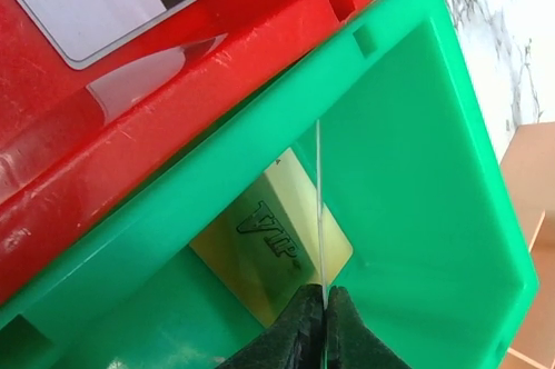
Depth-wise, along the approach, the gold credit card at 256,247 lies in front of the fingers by 3.2 cm.
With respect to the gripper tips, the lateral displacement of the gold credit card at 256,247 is 2.8 cm left.
